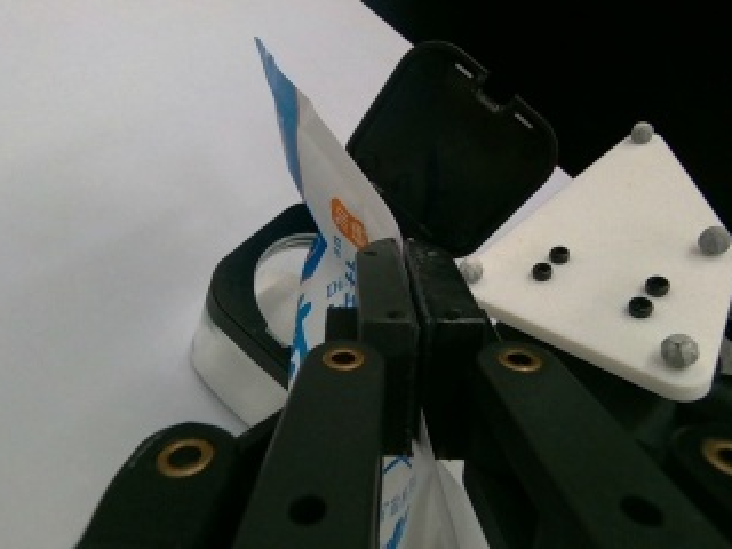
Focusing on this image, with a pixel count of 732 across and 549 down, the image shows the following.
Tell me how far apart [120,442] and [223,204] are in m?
0.147

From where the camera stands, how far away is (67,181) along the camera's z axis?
268mm

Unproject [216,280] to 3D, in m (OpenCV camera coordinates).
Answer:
(-0.057, 0.002, 0.187)

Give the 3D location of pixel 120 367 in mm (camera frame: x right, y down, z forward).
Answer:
(-118, 44, 233)

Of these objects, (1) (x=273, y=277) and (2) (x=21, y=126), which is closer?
(1) (x=273, y=277)

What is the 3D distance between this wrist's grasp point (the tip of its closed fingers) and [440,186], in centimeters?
11.1

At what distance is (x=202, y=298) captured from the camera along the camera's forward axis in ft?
0.877

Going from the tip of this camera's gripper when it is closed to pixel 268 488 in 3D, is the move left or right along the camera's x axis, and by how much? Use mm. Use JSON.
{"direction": "left", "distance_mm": 16}

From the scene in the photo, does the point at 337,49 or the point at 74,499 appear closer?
the point at 74,499

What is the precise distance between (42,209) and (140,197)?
50 millimetres

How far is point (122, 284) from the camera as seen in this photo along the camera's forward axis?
25.3 cm

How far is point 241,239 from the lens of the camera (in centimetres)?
29.6

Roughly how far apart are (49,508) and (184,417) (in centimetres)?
6.2

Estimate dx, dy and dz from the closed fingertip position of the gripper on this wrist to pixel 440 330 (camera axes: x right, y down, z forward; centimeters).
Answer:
(0.6, 0.7, -3.0)

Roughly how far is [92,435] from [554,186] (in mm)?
407

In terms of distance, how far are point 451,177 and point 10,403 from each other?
21.2 cm

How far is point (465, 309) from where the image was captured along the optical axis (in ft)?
0.280

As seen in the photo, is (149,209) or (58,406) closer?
(58,406)

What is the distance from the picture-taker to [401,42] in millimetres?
475

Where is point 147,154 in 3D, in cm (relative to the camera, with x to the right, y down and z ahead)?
(-13.4, -7.3, 29.9)

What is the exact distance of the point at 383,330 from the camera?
0.264ft

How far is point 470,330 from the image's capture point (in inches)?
3.24

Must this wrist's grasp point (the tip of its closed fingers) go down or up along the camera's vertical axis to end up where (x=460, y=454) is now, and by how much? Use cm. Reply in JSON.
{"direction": "down", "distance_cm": 2.9}

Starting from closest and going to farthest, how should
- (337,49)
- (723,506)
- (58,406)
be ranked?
(723,506)
(58,406)
(337,49)

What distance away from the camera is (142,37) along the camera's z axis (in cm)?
34.5

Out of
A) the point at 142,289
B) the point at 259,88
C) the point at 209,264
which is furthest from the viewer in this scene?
the point at 259,88
